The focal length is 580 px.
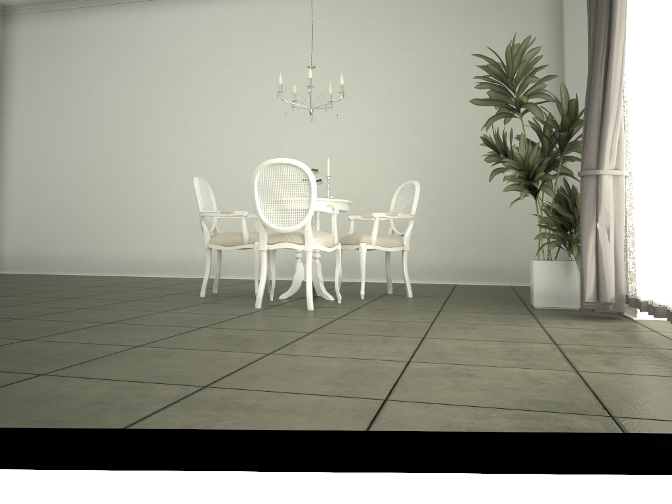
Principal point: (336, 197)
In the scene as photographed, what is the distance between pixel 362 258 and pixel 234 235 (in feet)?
3.65

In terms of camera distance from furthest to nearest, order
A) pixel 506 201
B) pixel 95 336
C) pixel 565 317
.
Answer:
pixel 506 201 → pixel 565 317 → pixel 95 336

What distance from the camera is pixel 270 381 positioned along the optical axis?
1.94 meters

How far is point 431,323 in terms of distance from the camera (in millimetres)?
3426

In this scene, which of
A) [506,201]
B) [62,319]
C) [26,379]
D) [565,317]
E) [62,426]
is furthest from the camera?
[506,201]

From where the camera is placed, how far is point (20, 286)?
5.99 meters

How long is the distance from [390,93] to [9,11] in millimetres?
6040

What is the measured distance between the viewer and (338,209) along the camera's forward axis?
4.78 m

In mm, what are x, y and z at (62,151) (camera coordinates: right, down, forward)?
(-3960, -656, 8395)

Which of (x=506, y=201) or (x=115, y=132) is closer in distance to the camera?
(x=506, y=201)

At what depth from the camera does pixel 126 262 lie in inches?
315

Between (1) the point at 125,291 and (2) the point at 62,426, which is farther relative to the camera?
(1) the point at 125,291

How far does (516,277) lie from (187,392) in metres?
5.60

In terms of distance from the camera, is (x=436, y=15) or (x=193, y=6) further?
(x=193, y=6)

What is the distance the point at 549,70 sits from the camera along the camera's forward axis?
685 cm

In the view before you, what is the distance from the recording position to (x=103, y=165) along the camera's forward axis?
26.9 ft

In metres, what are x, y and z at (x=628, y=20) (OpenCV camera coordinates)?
(1.79, -1.08, 3.55)

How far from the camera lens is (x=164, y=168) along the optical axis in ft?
26.2

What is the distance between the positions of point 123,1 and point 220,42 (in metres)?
1.70

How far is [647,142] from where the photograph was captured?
3.13 m

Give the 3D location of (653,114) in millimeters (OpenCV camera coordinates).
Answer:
(1658, -432, 3028)

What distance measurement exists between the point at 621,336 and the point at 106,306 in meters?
3.36

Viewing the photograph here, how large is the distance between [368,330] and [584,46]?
3831mm
